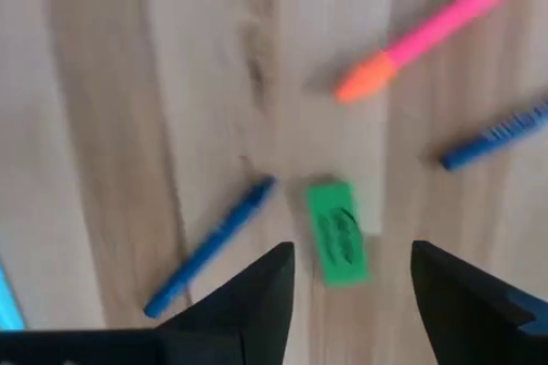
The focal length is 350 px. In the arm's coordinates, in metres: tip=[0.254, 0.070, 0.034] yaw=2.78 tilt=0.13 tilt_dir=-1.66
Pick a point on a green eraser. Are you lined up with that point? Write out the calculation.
Green eraser: pixel (330, 196)
Where the gripper would land: (351, 214)
Error right in the image ≈ -0.009 m
Error up in the image ≈ 0.009 m
Image right, in the arm's axes = (cos(yaw), sin(yaw)) = (cos(2.78), sin(2.78)) = (-0.935, 0.354)
Image up, in the arm's axes = (-sin(yaw), cos(yaw)) = (-0.354, -0.935)
Move = error right × image right + error up × image up = -0.009 × (-0.935, 0.354) + 0.009 × (-0.354, -0.935) = (0.005, -0.012) m
Target = tip + move = (0.254, 0.070) + (0.005, -0.012) = (0.259, 0.058) m
Distance to move = √(0.005² + (-0.012)²) = 0.013 m
Lined up (within 0.02 m)? 0.013 < 0.02, so yes
